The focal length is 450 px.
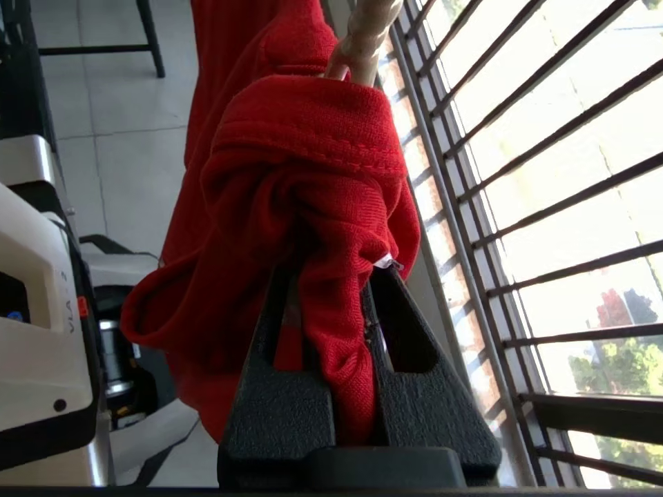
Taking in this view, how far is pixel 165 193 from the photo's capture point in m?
1.446

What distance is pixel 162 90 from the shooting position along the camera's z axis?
1.568m

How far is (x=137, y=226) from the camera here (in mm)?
1396

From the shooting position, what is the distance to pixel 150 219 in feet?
4.618

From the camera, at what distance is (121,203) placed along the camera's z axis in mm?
1410

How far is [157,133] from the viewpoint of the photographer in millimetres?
1510

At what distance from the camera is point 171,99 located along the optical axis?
1562 millimetres

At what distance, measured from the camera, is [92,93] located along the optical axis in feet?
4.988

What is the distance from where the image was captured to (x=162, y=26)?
1652 mm
